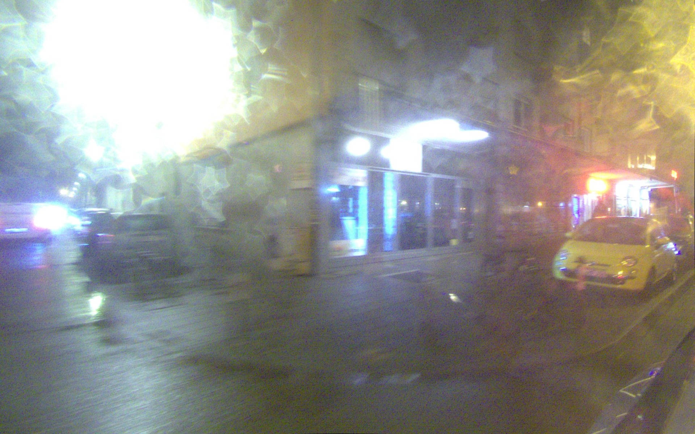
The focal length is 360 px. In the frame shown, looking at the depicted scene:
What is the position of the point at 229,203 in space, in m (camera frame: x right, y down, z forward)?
(-3.75, -0.29, 11.86)

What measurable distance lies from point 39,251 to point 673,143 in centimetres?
8084

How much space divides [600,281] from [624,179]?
77.5ft

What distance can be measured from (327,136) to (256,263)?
4.14m

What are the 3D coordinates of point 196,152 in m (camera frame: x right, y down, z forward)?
(-5.84, -2.31, 14.31)

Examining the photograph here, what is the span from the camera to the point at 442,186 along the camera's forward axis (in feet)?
46.2

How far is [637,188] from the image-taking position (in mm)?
27838

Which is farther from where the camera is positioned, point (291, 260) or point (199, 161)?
point (199, 161)

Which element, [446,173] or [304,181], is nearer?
[304,181]

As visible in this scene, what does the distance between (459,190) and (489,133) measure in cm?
268

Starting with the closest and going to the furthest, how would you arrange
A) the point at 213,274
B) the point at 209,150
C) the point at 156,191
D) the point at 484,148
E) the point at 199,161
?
the point at 213,274 < the point at 484,148 < the point at 209,150 < the point at 199,161 < the point at 156,191

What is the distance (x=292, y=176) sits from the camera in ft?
29.4

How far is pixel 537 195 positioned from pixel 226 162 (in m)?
13.8

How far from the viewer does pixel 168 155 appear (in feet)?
71.0

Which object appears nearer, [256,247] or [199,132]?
[256,247]

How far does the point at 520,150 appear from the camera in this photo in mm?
12927

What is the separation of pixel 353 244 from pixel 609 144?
2081cm

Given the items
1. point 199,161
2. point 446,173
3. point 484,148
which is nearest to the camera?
point 446,173

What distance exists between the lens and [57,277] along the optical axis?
814 centimetres

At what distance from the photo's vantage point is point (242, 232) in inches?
444

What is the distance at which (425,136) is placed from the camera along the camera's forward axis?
10.4 m

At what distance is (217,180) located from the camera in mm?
12672

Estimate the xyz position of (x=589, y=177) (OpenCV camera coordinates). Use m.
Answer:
(14.03, -1.92, 20.43)
